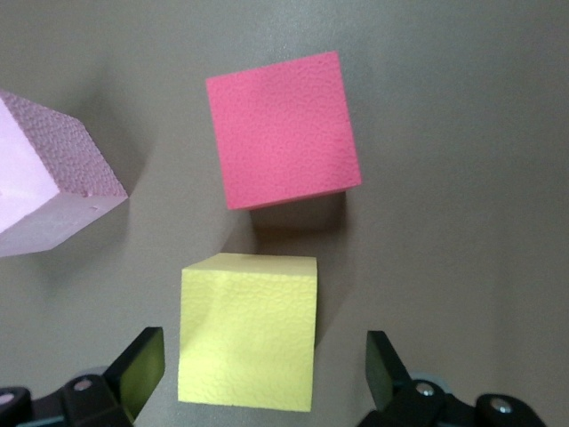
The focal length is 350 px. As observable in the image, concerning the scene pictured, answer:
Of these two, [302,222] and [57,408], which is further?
[302,222]

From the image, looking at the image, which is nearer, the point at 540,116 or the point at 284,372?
the point at 284,372

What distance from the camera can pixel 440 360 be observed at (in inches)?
8.06

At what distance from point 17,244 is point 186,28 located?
15.8cm

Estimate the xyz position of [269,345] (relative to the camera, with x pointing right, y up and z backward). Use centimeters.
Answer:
(-0.7, -5.5, -14.8)

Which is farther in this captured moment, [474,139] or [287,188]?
[474,139]

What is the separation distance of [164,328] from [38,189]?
10.9 cm

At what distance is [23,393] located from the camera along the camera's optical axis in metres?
0.10

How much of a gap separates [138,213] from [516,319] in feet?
0.78

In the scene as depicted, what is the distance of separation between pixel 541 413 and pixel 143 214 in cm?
26.7

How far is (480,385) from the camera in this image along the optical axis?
0.20 metres

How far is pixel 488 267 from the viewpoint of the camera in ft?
0.66

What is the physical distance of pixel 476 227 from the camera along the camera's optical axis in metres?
0.20

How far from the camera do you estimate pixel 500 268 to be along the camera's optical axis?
0.20 m

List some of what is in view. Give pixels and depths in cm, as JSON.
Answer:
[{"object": "yellow block", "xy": [249, 330], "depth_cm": 14.9}]

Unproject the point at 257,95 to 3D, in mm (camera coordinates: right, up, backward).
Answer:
(-13, 54, -151)

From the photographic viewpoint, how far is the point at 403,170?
8.08 inches

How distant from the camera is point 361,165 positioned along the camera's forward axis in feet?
0.68
